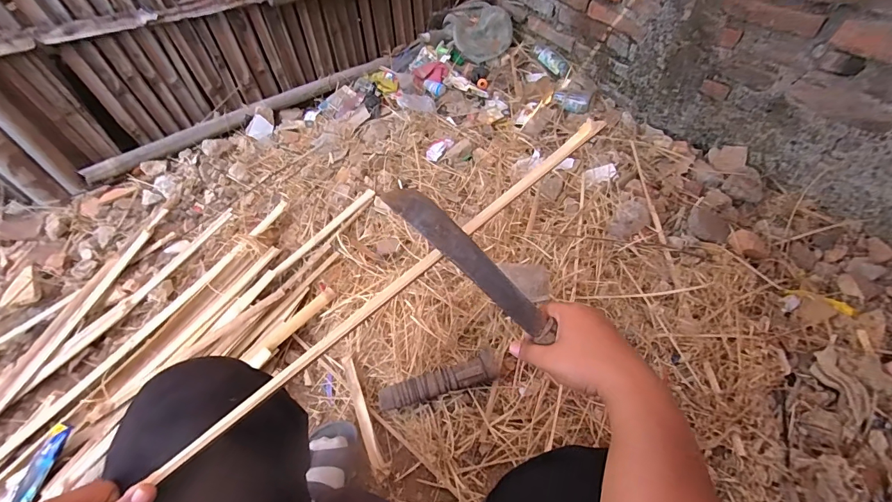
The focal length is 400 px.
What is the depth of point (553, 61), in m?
1.325
